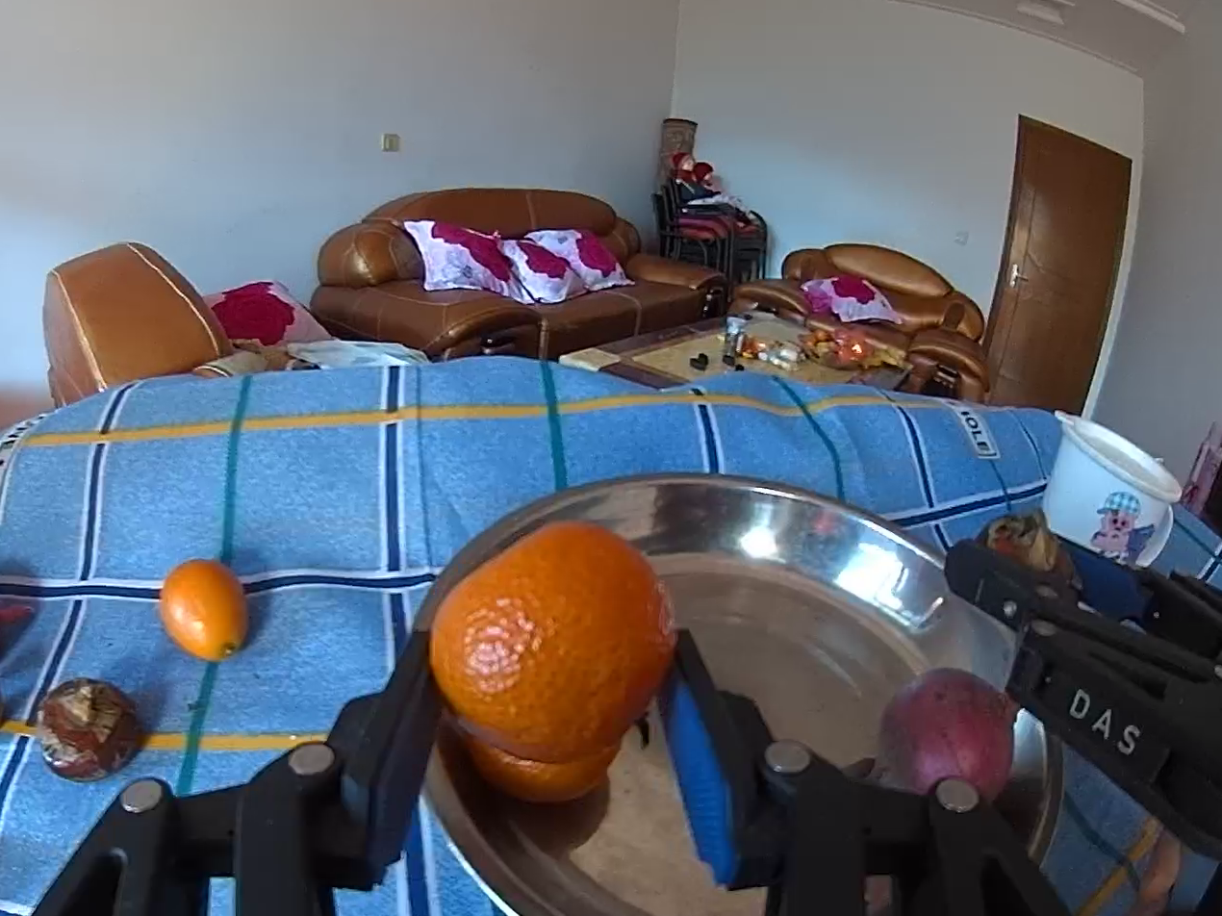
If the true camera distance of the red fruit at (948, 724) were mistakenly recorded as the distance of the big orange at (552, 646), would the recorded value for the big orange at (552, 646) be too high or too low?

too high

Poking the red fruit at (948, 724) so it drifts away from the big orange at (552, 646): right or left side, as the camera sees it?

left

Reading this image like a line of English text, which would you reach first, the big orange at (552, 646) or the red fruit at (948, 724)?

the big orange

